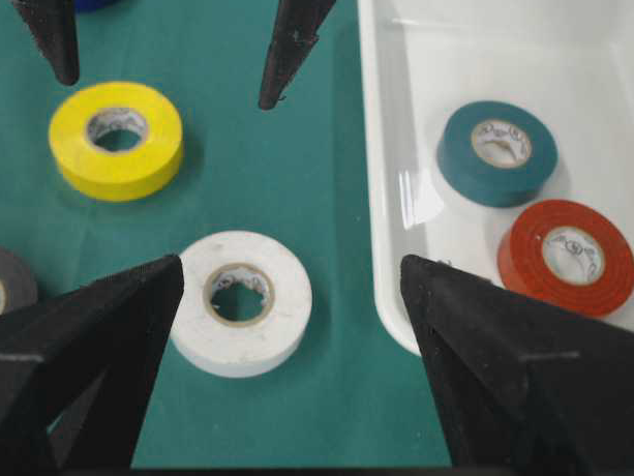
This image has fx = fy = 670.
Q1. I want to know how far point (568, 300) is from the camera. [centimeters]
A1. Approx. 36 cm

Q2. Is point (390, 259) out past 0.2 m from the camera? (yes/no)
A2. Yes

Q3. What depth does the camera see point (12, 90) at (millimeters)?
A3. Approx. 409 mm

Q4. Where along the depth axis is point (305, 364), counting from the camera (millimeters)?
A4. Approx. 344 mm

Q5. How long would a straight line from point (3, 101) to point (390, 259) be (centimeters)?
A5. Approx. 25 cm

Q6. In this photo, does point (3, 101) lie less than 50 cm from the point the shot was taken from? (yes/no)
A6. Yes

